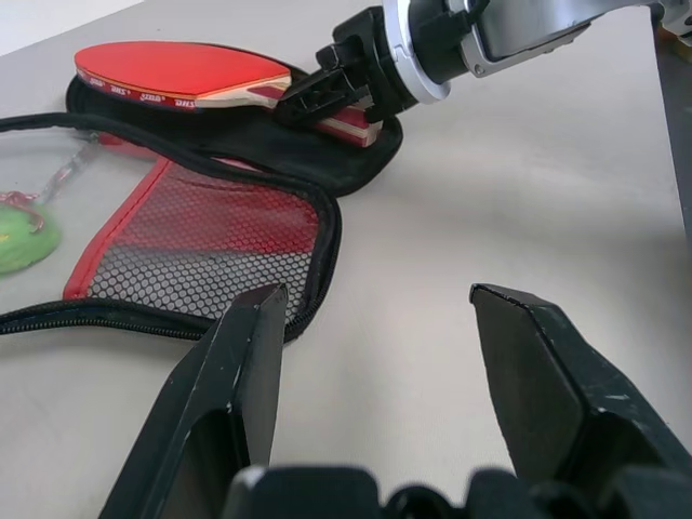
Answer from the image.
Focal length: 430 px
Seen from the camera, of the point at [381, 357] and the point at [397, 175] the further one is the point at [397, 175].
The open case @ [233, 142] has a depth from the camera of 29.5 cm.
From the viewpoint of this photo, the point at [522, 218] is 25.8 cm away.
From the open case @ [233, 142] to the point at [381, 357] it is 18.9 cm.
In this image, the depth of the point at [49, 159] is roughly 29.1 cm.
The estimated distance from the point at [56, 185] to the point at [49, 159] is 3.5 cm.
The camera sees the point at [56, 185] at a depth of 27.1 cm.
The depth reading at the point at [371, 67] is 24.6 cm.
